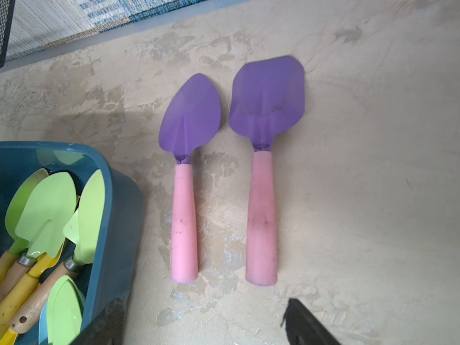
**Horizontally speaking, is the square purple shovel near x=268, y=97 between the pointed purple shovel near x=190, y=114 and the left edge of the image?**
no

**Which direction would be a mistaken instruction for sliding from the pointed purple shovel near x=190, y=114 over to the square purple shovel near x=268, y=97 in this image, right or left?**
left

